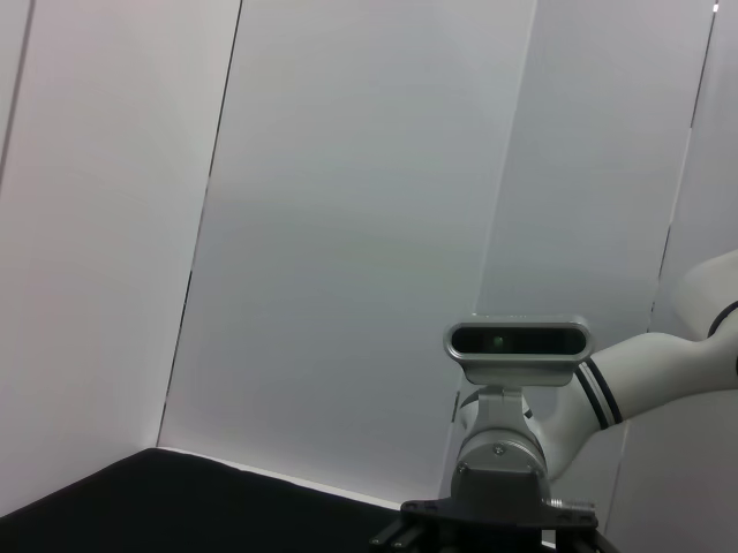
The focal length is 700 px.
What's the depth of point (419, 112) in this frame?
0.904 meters from the camera.

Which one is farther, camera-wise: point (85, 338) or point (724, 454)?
Point (724, 454), it's more distant.

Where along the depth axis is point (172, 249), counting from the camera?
It's about 0.869 meters away.

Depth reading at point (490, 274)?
Close to 0.939 meters.

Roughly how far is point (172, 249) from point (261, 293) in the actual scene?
That's roughly 0.125 meters.

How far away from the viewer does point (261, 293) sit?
0.916 meters.

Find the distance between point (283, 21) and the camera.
Roughly 0.906 meters from the viewpoint.

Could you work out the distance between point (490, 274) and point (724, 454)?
roughly 0.407 meters

